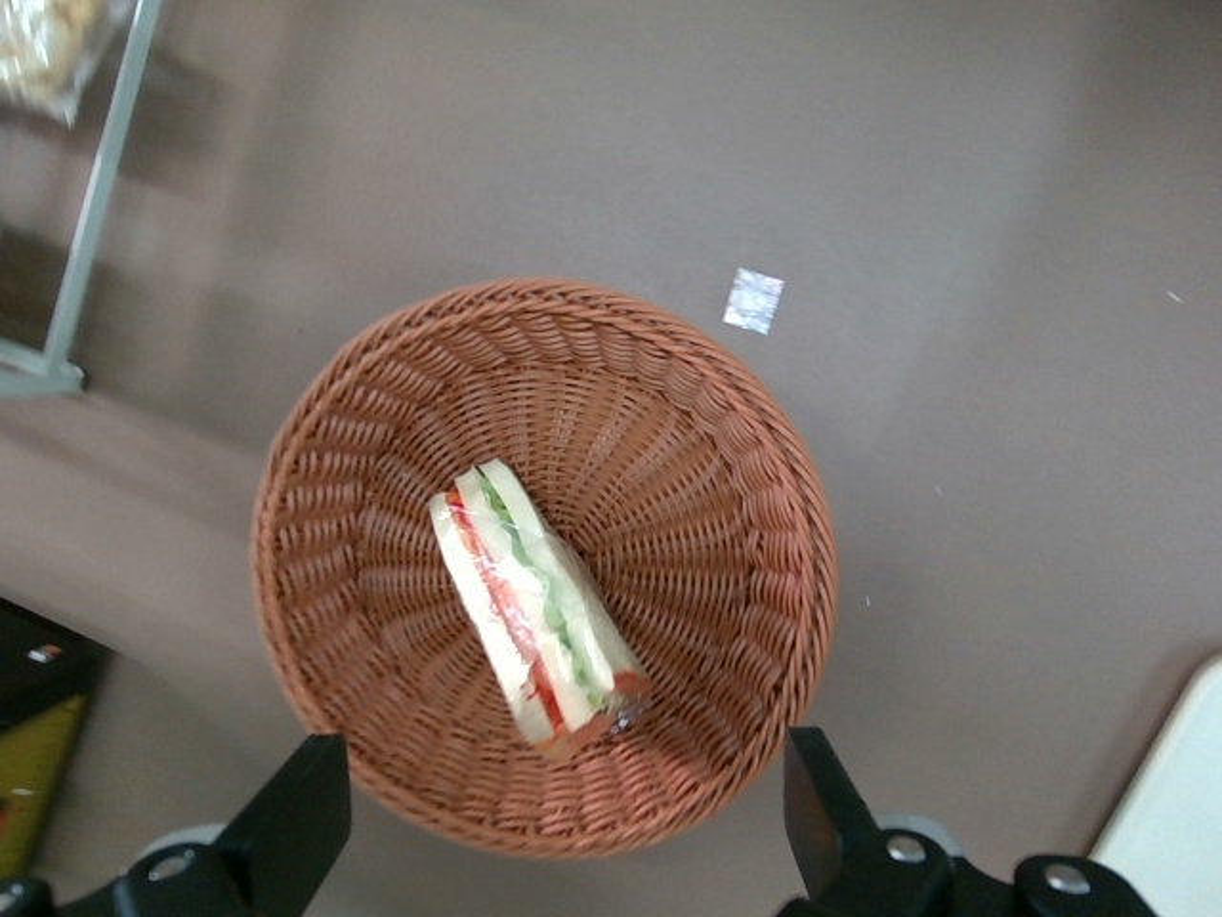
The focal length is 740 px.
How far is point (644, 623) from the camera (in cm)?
41.2
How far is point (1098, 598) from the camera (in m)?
0.403
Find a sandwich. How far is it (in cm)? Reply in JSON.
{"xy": [533, 614], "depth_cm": 32.8}
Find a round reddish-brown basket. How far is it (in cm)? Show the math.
Position in the image: (728, 478)
Edge pixels: (350, 344), (740, 790)
Apparent size = √((740 − 350)² + (790 − 344)²) = 592 px
Real size ≈ 29.5 cm
Depth = focal length × real size ÷ apparent size = 740 × 29.5 ÷ 592 = 36.9 cm
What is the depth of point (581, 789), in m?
0.402
